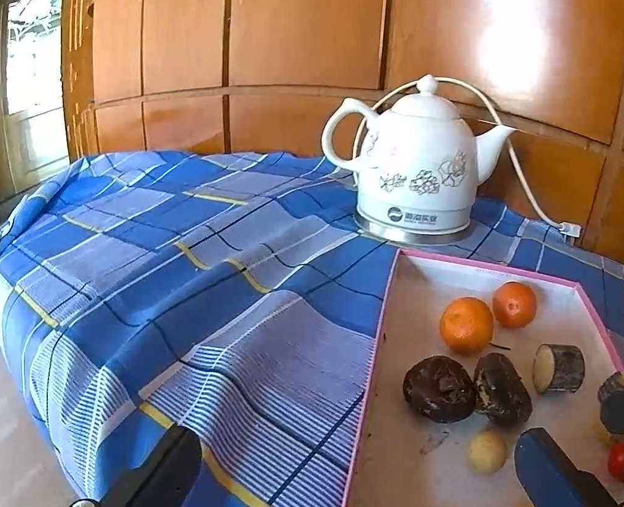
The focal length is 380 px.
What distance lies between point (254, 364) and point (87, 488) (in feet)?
0.507

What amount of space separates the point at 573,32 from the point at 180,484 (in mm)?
632

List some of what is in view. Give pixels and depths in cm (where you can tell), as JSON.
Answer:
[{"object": "white ceramic electric kettle", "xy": [415, 166], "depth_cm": 39.7}, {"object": "wooden panelled wall", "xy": [544, 13]}, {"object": "pink-rimmed tray", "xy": [360, 442]}]

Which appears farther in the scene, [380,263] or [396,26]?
[396,26]

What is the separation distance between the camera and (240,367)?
230 mm

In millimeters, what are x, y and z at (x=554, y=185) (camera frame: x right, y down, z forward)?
(360, -119, 482)

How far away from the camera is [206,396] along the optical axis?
0.210m

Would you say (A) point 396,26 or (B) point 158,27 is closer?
(A) point 396,26

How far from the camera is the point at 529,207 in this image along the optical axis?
0.519 m

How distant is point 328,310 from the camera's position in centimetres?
31.0

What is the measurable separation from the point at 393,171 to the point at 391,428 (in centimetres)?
28.9

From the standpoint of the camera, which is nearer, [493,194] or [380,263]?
[380,263]

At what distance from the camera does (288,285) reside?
33.1cm

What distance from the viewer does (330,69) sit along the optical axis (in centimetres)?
63.7

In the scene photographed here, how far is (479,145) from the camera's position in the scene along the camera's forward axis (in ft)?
1.348

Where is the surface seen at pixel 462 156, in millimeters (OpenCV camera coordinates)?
(167, -115, 396)

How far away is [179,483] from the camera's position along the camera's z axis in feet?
0.274

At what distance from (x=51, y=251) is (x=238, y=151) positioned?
19.66 inches
